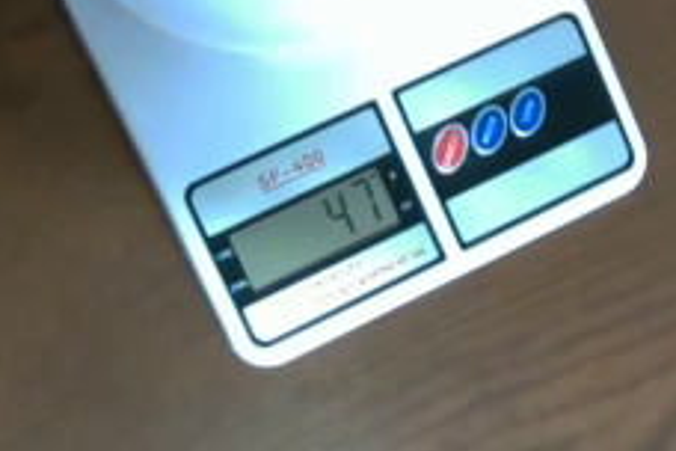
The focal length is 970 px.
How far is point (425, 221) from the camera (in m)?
0.31
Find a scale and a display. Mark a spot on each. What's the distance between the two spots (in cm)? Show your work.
Scale: pixel (375, 108), depth ≈ 30.4 cm
Display: pixel (333, 218), depth ≈ 30.3 cm
Gap across the image ≈ 3.7 cm
Depth gap = 30.4 − 30.3 = 0.1 cm
Distance = √(gap across the image² + depth gap²) = √(3.7² + 0.1²) = 3.7 cm
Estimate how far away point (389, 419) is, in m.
0.32
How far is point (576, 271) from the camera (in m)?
0.33
